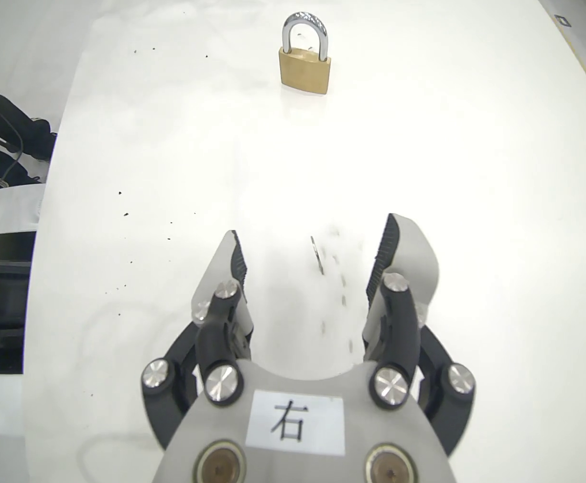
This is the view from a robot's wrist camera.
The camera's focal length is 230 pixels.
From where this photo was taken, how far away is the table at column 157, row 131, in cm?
20 cm
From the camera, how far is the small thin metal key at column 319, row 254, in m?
0.17 m
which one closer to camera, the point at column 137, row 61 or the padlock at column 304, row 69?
the padlock at column 304, row 69
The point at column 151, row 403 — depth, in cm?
7 cm
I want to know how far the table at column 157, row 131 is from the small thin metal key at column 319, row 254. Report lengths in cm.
18 cm
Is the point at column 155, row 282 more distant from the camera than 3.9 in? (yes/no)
yes
